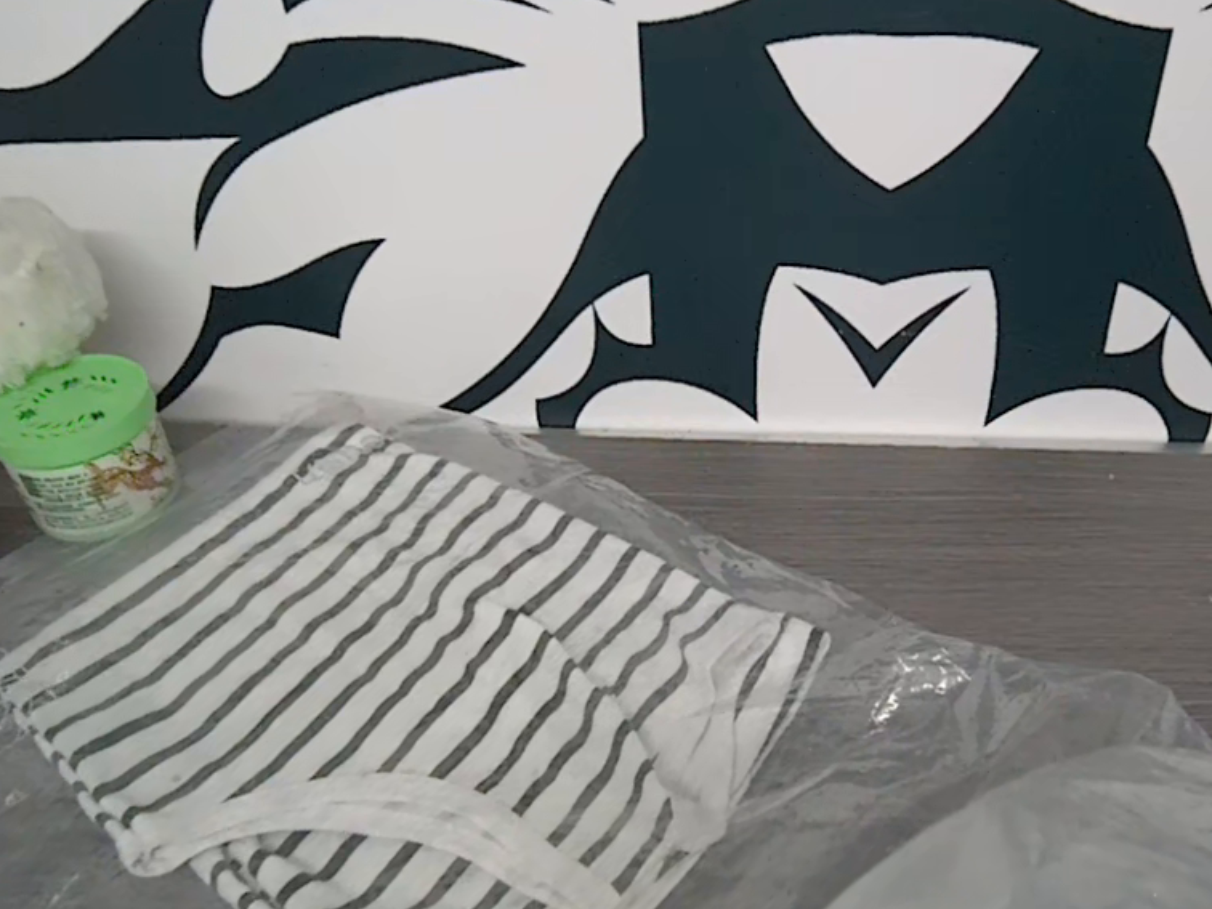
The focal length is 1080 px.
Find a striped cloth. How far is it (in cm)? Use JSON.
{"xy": [409, 711], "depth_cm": 40.7}
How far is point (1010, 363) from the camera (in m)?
0.550
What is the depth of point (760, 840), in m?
0.371
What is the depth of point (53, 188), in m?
0.503
